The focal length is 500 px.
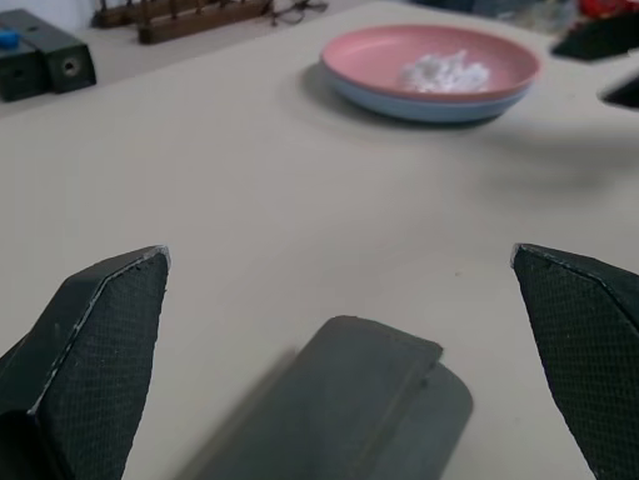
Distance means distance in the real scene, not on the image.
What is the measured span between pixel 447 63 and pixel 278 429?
376 millimetres

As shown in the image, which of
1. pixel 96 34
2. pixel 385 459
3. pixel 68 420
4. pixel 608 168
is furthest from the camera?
pixel 96 34

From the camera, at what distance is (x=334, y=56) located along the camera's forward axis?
47.0 centimetres

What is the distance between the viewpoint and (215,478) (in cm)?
14.8

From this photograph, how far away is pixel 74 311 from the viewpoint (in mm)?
68

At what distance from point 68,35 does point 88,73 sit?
4.5cm

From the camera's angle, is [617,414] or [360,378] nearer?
[617,414]

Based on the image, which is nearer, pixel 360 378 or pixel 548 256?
pixel 548 256

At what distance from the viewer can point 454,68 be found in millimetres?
433

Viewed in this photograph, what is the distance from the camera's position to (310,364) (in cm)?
18.2

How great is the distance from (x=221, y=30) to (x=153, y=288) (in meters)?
0.604

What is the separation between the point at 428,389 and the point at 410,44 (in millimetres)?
438

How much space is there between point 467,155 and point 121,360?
13.17 inches

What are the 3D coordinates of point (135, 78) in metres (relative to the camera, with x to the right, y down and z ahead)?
(-0.185, -0.164, 0.480)

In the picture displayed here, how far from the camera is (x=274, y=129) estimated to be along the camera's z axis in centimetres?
39.6

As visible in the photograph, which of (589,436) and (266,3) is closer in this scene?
(589,436)

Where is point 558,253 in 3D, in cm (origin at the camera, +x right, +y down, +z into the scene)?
(4.5, 0.2, 9.5)

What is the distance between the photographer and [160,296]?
97 millimetres

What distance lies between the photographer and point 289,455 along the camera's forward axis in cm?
14.9

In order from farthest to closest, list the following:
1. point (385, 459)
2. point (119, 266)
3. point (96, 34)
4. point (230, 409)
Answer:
1. point (96, 34)
2. point (230, 409)
3. point (385, 459)
4. point (119, 266)

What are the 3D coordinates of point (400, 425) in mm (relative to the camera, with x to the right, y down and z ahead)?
(26, 60, 161)

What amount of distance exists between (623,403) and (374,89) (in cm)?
35.1

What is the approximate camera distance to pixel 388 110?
0.401 m
